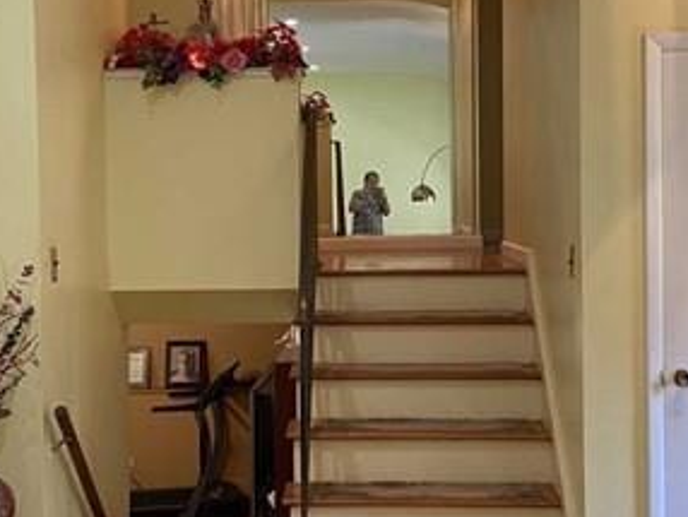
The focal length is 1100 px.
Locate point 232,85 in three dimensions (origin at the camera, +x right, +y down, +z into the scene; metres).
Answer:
(-0.47, -0.73, 4.62)

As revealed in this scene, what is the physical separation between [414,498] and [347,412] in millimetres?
620

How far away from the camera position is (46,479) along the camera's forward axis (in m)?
3.79

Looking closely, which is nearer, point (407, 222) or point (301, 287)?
point (301, 287)

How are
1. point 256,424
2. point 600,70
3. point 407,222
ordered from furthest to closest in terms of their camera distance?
point 407,222 → point 256,424 → point 600,70

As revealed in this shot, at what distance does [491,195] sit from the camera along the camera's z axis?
7.54 m

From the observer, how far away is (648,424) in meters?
3.74

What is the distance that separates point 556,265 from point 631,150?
0.71 metres

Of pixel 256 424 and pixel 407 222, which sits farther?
pixel 407 222

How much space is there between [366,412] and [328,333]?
0.44 m

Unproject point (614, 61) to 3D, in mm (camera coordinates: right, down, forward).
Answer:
(909, -664, 3689)

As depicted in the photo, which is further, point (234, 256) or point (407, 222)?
point (407, 222)

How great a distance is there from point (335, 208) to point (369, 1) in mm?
2037

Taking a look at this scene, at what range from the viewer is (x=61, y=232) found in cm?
393

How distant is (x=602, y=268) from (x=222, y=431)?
5752 mm

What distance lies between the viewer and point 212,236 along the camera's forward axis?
467 centimetres

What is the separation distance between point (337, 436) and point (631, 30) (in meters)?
1.88

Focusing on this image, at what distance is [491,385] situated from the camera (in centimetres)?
458

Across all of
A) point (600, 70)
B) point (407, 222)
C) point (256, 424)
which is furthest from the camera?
point (407, 222)

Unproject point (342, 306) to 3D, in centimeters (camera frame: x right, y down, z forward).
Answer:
(-1, 22, 515)

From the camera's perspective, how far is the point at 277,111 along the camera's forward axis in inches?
183

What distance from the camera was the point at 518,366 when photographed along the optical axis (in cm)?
476

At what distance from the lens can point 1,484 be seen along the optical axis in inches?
135
